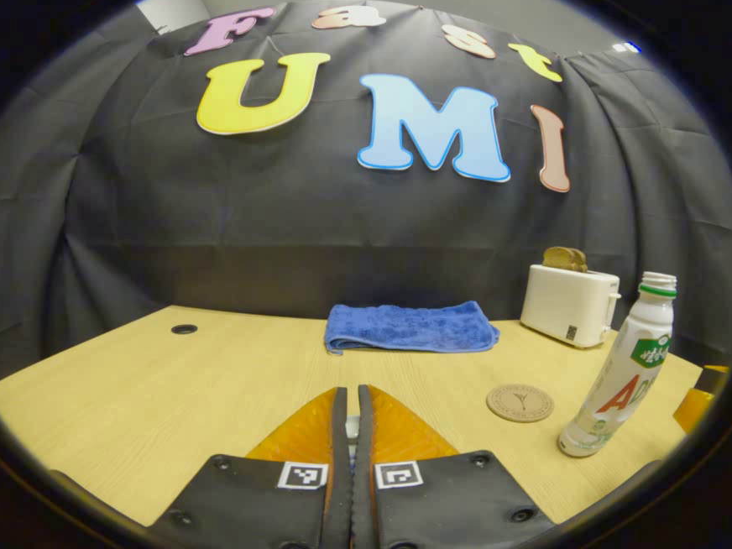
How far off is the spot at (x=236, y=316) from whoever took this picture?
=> 57.5 cm
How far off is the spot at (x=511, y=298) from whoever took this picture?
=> 62.8 cm
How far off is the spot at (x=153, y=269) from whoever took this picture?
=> 53.0 cm
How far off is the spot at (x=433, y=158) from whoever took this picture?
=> 55.7 cm
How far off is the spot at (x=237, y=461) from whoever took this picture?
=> 5.9 cm
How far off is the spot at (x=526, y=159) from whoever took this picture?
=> 58.2 cm
